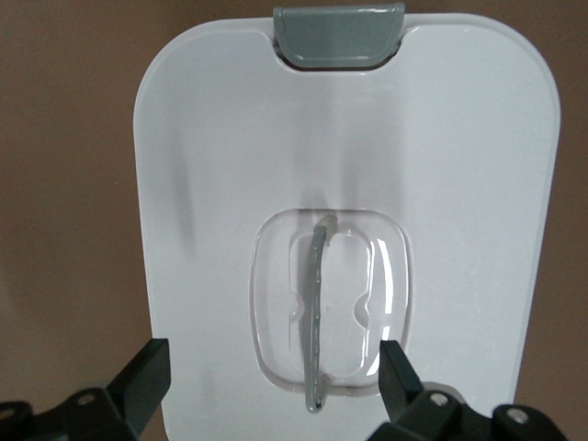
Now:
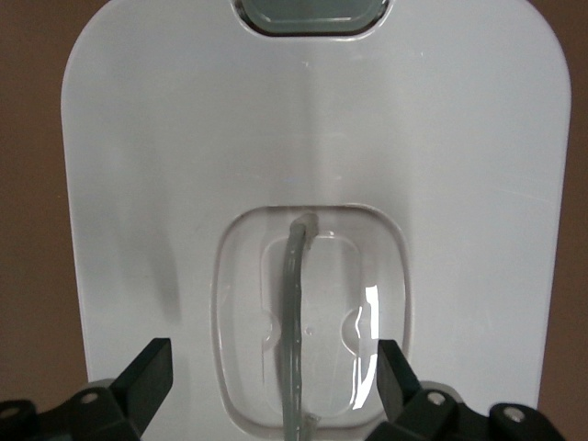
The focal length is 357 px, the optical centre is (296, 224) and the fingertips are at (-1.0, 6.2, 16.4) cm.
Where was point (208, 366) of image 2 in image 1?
[246, 332]
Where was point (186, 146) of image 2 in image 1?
[232, 160]
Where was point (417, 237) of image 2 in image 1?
[419, 238]
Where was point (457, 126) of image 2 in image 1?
[456, 147]
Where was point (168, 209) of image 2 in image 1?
[217, 209]
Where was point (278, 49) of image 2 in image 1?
[307, 81]
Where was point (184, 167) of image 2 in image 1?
[230, 177]
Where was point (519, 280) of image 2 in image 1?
[506, 274]
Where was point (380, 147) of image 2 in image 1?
[390, 163]
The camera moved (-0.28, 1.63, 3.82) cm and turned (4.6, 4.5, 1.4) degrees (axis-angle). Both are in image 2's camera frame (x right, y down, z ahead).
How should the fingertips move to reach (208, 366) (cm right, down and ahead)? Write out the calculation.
Same point in image 1: (246, 332)
Lens distortion: small, but there's too little parallax to triangulate reliably
Estimated depth ≈ 18.3 cm
Right of the camera = (x - centre x) * depth / focal length = (208 - 296) * 18.3 / 357 = -4.5 cm
Down from the camera = (y - centre y) * depth / focal length = (366 - 224) * 18.3 / 357 = 7.3 cm
Offset = (right, down, depth) - fingertips = (-4.5, 7.3, 18.3) - (-1.0, 6.2, 16.4) = (-3.5, 1.1, 1.9) cm
If I closed now, would that point be between the fingertips? no
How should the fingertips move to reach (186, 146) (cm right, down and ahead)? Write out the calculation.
Same point in image 1: (232, 160)
Lens distortion: small
Without the rotation = (232, 160) rotated by (-4.6, -4.5, -1.4) degrees = (202, 190)
Disparity in y = 190 - 146 = 44 px
Pixels from centre = 190 - 224 = -34 px
Depth = (focal length * move down - pixels from centre * move ahead) / disparity = (357 * 1.63 - (-34) * 3.82) / 44 = (581.91 - (-129.88)) / 44 = 711.79 / 44 = 16.2 cm
Right of the camera = (x - centre x) * depth / focal length = (186 - 296) * 16.2 / 357 = -5.0 cm
Down from the camera = (y - centre y) * depth / focal length = (146 - 224) * 16.2 / 357 = -3.5 cm
Offset = (right, down, depth) - fingertips = (-5.0, -3.5, 16.2) - (-1.0, 6.2, 16.4) = (-4.0, -9.7, -0.2) cm
If I closed now, would that point be between the fingertips? no
